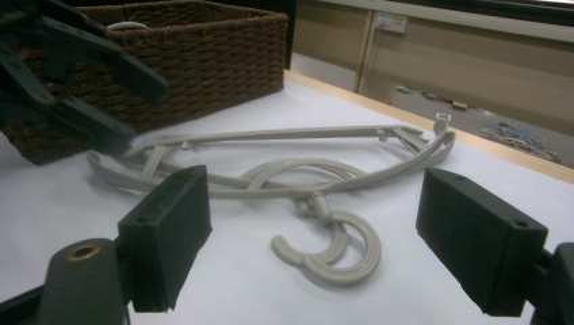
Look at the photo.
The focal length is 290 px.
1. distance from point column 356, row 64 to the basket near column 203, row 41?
I get 141.1 cm.
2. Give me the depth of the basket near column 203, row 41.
Around 37.8 cm.
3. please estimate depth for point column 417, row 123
Roughly 49.2 cm from the viewpoint.
